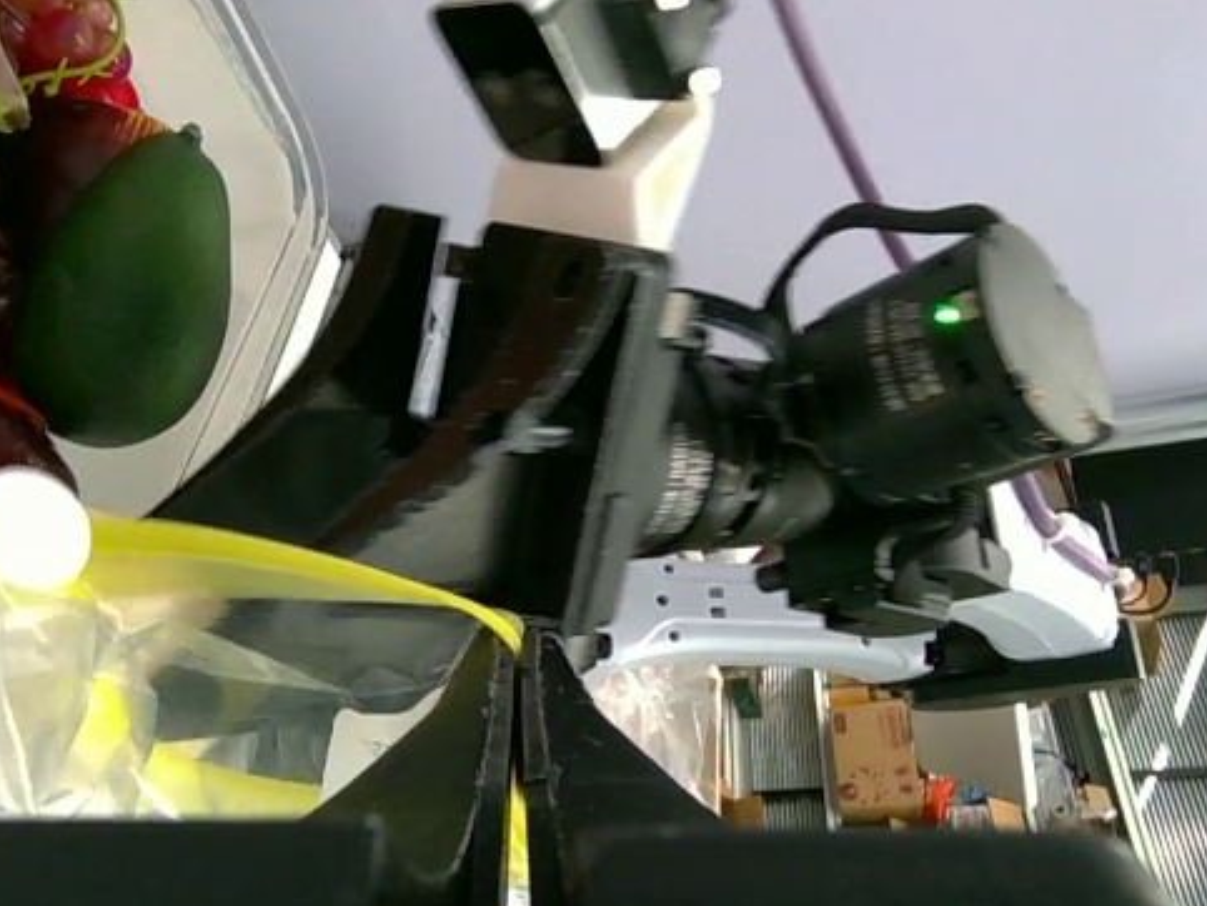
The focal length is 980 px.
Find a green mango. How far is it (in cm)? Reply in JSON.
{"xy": [121, 281], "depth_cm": 27.5}
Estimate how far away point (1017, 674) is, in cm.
50.7
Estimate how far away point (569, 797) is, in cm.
8.3
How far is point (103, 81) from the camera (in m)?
0.322
